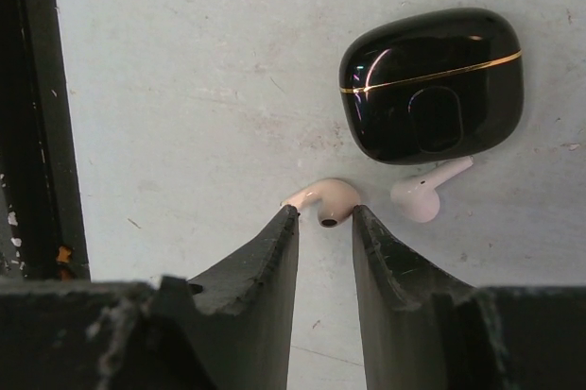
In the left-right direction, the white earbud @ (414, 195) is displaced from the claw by 32 mm right.
